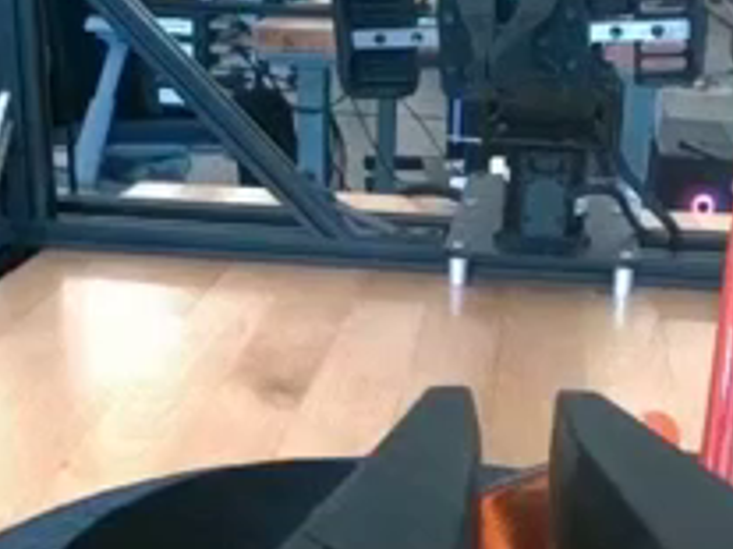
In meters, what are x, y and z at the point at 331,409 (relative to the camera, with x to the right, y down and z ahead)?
(-0.017, 0.067, 0.570)

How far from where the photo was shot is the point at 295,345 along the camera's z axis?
0.643m

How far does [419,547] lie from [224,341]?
1.908 feet

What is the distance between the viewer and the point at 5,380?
23.54 inches

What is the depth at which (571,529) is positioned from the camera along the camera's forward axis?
0.311 feet

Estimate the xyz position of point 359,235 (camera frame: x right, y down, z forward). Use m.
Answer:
(-0.004, -0.026, 0.772)

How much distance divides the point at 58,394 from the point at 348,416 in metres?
0.148

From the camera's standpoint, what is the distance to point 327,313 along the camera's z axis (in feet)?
2.261

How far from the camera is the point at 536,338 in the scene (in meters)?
0.657

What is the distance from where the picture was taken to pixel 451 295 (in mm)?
716

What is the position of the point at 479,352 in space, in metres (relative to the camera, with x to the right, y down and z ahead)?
(0.064, 0.043, 0.639)

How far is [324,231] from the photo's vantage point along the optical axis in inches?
30.78

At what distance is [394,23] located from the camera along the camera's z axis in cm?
60.6

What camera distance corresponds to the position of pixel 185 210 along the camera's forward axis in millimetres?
816

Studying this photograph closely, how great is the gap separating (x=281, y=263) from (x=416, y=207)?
121 millimetres
